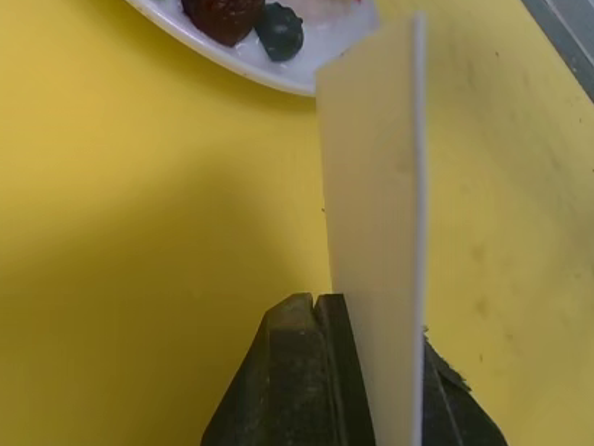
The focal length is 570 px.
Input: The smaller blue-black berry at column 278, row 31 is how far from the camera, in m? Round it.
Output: roughly 0.13 m
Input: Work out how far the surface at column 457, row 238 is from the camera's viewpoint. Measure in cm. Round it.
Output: roughly 17 cm
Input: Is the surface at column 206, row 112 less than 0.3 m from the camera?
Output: yes
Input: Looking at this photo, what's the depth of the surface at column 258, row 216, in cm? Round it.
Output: roughly 12 cm
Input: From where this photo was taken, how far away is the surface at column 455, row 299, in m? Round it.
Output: roughly 0.16 m
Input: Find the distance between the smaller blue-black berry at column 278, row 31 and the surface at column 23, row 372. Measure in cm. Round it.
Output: roughly 9 cm
